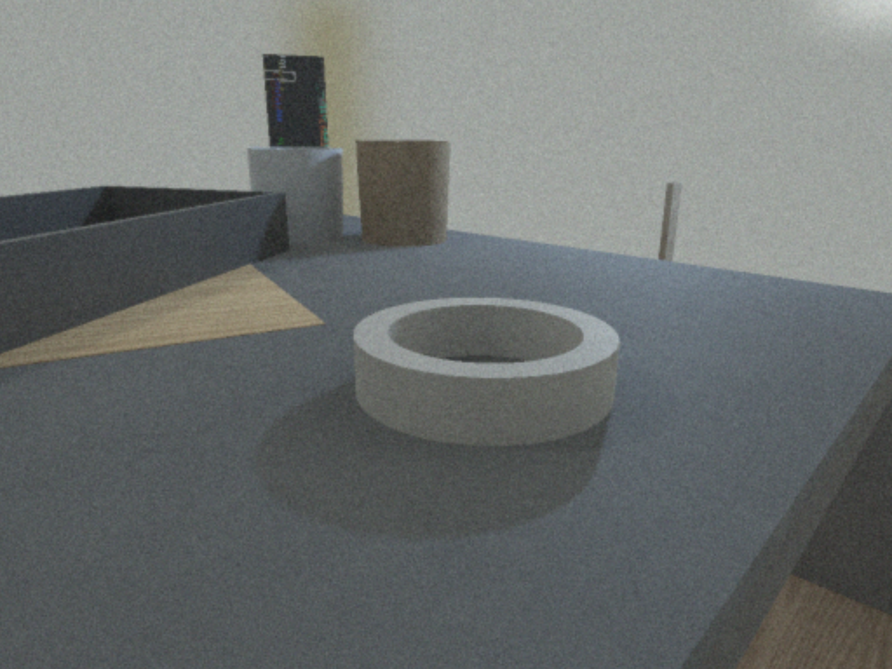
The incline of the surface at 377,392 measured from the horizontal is 90 degrees.
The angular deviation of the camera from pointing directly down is 72 degrees.
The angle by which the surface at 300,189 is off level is 89 degrees.
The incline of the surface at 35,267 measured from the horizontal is 90 degrees.
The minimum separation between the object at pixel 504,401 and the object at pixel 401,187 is 27.5 cm.
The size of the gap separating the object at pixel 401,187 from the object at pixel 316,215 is 1.7 cm.
